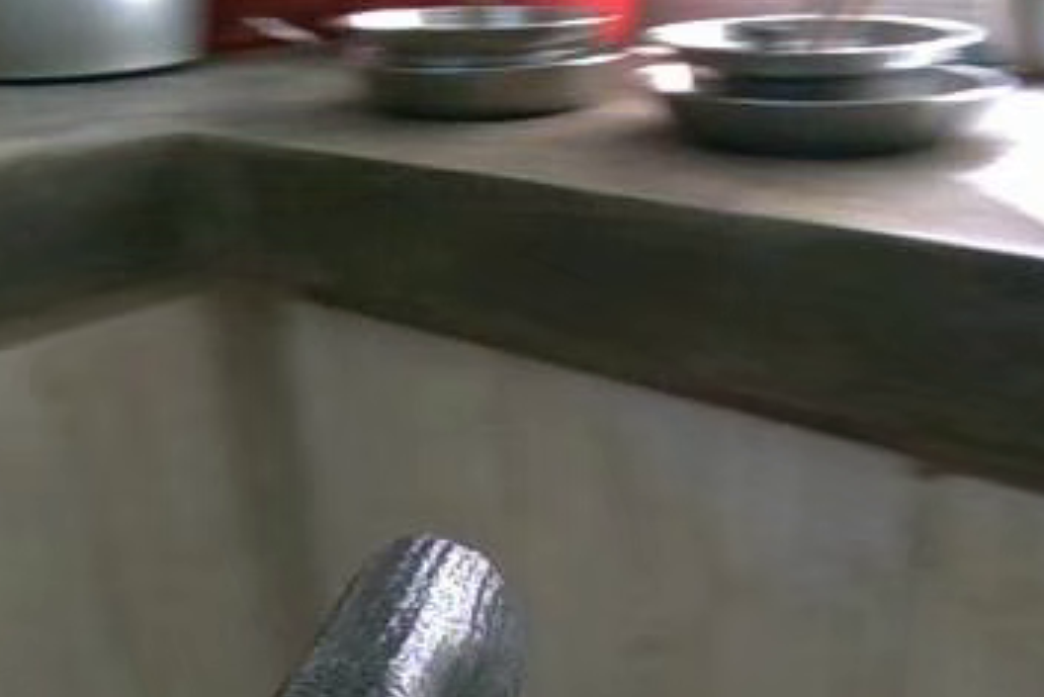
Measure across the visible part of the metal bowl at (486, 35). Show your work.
Actual size: about 13.6 cm
Opposite edges: (351, 35), (597, 35)
Size in pixels = 597 - 351 = 246 px
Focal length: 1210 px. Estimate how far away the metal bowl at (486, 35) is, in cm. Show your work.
Depth = focal length * actual size / size in pixels = 1210 * 13.6 / 246 = 66.9 cm
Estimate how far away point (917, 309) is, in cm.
43.0
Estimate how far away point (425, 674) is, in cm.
7.6
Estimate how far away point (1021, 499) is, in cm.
45.2
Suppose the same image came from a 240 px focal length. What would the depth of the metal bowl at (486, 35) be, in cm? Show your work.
Depth = focal length * actual size / size in pixels = 240 * 13.6 / 246 = 13.3 cm
